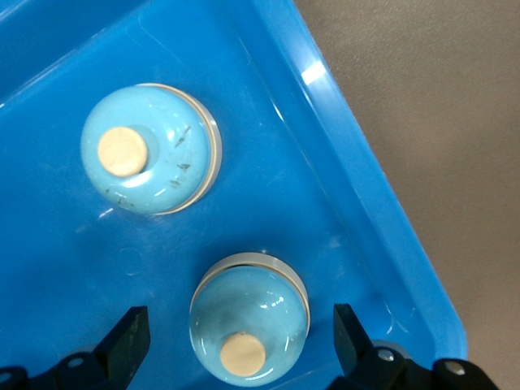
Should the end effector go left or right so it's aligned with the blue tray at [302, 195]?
Right, that's it.

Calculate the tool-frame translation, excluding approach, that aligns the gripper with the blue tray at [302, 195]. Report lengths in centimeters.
You'd move 3.2 cm to the right and 6.0 cm up.

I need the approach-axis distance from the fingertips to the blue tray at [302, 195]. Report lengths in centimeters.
It's 0.9 cm.

